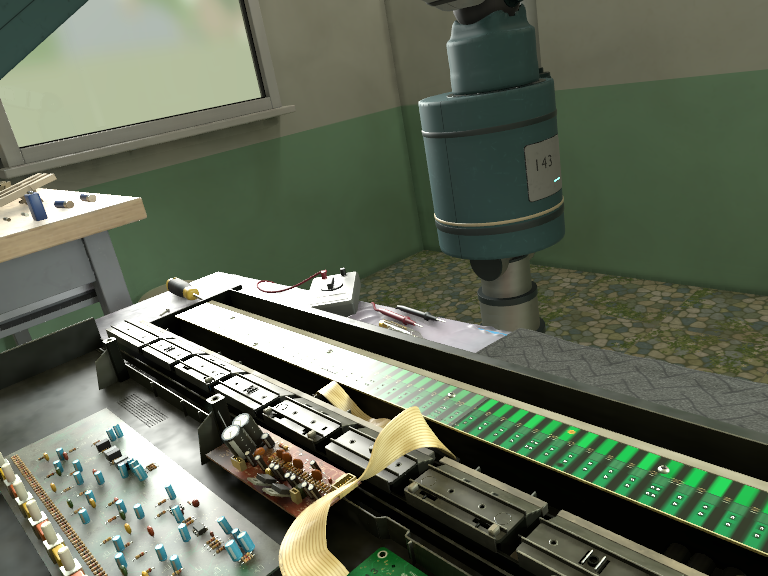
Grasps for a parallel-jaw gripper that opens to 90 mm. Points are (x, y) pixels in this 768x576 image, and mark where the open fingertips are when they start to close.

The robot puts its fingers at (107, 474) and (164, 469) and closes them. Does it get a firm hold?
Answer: No

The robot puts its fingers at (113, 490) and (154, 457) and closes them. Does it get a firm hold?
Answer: Yes

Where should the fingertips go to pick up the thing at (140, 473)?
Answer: [[119, 487], [150, 458]]

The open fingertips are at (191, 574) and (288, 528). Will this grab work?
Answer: No

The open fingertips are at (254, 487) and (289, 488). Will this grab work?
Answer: No

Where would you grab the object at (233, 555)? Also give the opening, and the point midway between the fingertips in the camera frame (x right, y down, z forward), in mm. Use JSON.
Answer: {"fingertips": [[217, 548], [265, 547]], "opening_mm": 32, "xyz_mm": [-86, 157, 375]}

